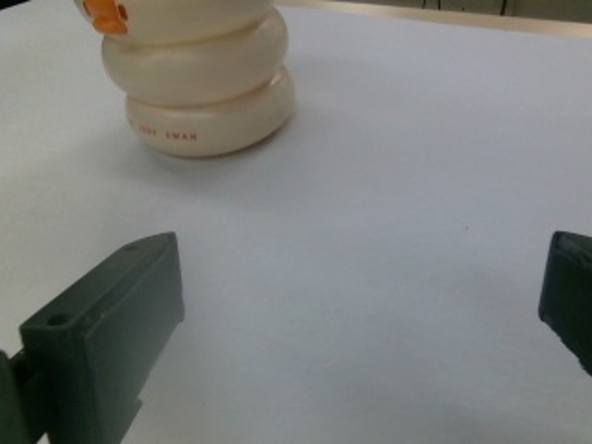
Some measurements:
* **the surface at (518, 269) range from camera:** 15.3 centimeters.
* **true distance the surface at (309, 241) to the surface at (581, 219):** 12.0 centimeters.
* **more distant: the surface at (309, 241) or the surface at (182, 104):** The surface at (182, 104).
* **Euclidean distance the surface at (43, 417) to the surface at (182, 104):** 17.1 centimeters.
